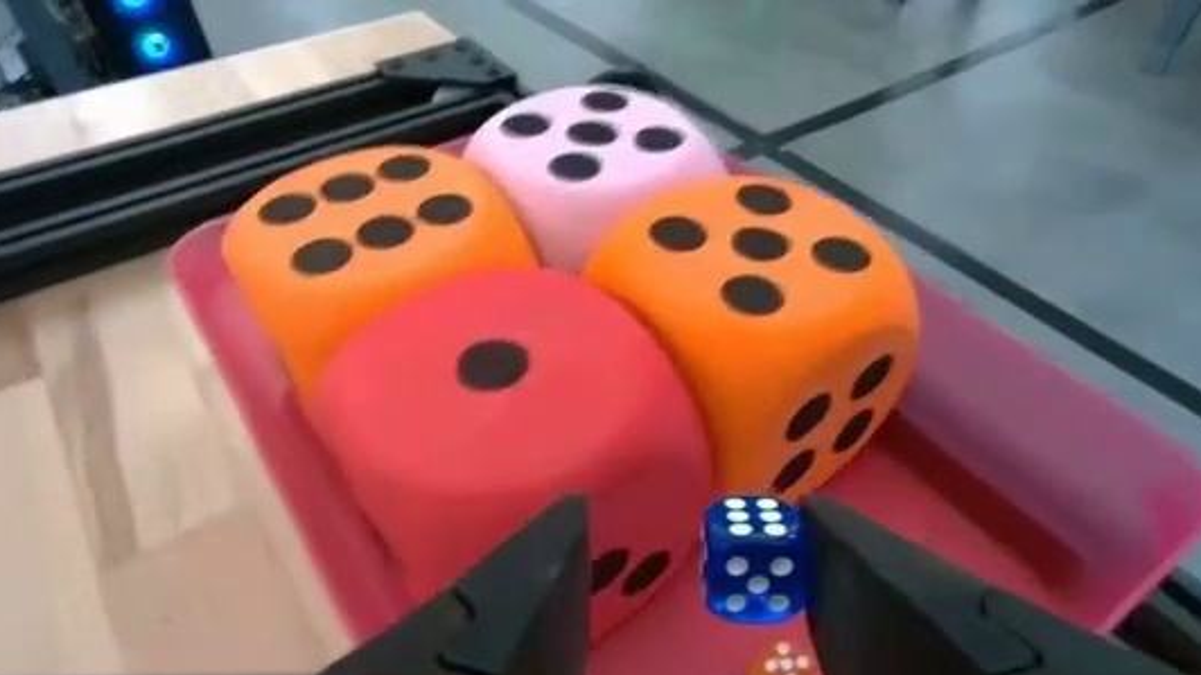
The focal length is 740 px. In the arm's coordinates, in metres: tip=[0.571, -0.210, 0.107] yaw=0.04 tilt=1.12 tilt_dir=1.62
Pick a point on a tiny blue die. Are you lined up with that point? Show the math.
Tiny blue die: pixel (757, 560)
Where the gripper would land, going straight down: (704, 526)
Gap right in the image ≈ 0.007 m
Gap up in the image ≈ -0.004 m
Image right, in the arm's axes = (cos(yaw), sin(yaw)) = (cos(0.04), sin(0.04)) = (0.999, 0.040)
Image up, in the arm's axes = (-sin(yaw), cos(yaw)) = (-0.040, 0.999)
Move = gap right × image right + gap up × image up = 0.007 × (0.999, 0.040) + (-0.004) × (-0.040, 0.999) = (0.007, -0.004) m
New position = tip + move = (0.571, -0.210) + (0.007, -0.004) = (0.578, -0.214) m
Length of the move = √(0.007² + (-0.004)²) = 0.008 m
Lined up (within 0.02 m)? 0.008 < 0.02, so yes
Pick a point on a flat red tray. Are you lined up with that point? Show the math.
Flat red tray: pixel (1044, 488)
Where the gripper would land, going straight down: (704, 526)
Gap right in the image ≈ 0.112 m
Gap up in the image ≈ 0.072 m
Image right, in the arm's axes = (cos(yaw), sin(yaw)) = (cos(0.04), sin(0.04)) = (0.999, 0.040)
Image up, in the arm's axes = (-sin(yaw), cos(yaw)) = (-0.040, 0.999)
Move = gap right × image right + gap up × image up = 0.112 × (0.999, 0.040) + 0.072 × (-0.040, 0.999) = (0.109, 0.076) m
New position = tip + move = (0.571, -0.210) + (0.109, 0.076) = (0.680, -0.134) m
Length of the move = √(0.109² + 0.076²) = 0.133 m
Lined up (within 0.02 m)? 0.133 ≥ 0.02, so no
